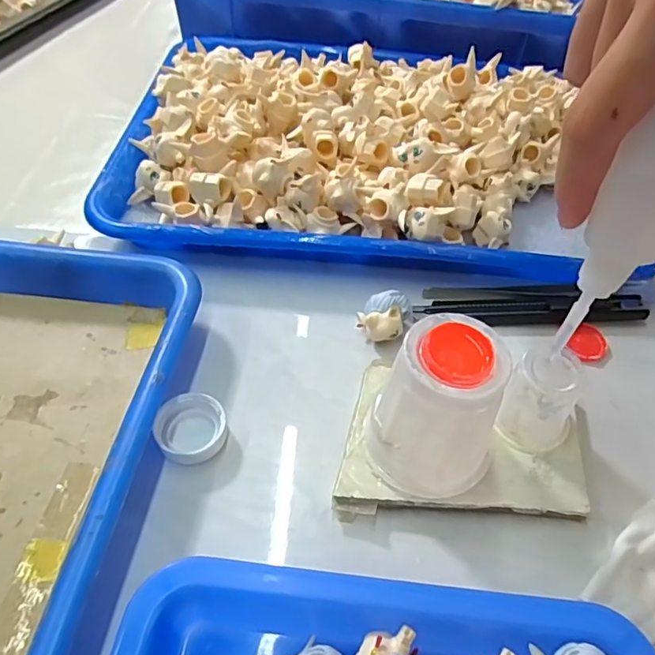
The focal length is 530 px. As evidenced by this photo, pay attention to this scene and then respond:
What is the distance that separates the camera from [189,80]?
378 mm

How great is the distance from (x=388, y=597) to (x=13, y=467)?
16.2 centimetres

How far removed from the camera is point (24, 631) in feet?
0.603

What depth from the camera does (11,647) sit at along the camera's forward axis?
0.593 feet

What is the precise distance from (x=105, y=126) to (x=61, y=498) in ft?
0.969

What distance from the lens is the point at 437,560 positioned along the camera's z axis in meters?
0.207

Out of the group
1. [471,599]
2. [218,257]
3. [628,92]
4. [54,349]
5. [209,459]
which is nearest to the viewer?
[628,92]

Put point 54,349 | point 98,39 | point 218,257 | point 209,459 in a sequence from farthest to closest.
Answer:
point 98,39
point 218,257
point 54,349
point 209,459

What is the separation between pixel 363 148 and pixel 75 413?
0.216 meters

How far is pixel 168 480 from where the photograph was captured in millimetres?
223

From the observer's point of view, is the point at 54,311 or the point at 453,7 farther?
the point at 453,7

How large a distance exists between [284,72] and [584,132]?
31.5cm

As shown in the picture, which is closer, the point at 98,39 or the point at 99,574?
the point at 99,574

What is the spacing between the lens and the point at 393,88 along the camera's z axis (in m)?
0.381

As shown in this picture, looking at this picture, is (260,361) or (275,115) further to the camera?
(275,115)

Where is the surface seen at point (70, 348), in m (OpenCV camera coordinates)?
(-0.126, 0.011, 0.267)

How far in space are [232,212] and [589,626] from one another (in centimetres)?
25.4

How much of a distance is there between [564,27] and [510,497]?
1.329ft

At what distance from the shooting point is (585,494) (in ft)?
0.717

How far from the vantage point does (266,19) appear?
0.472 meters

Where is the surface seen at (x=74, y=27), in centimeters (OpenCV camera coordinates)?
(-22.9, -27.1, 51.1)

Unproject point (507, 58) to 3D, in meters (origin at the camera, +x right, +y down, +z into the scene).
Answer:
(0.155, -0.231, 0.465)

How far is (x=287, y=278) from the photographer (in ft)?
1.030
